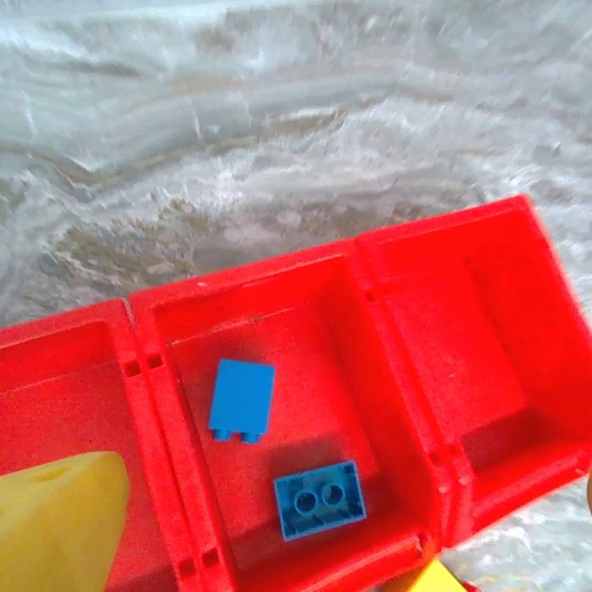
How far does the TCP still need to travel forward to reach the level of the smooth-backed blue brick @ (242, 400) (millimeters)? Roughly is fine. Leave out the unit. 146
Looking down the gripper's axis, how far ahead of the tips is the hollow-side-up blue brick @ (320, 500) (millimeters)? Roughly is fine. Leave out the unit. 127
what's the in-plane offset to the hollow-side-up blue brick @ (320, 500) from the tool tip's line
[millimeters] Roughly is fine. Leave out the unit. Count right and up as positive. (-19, -149)
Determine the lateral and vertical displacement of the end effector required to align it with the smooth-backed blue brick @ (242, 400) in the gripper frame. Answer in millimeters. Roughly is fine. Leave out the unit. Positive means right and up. (-62, -95)
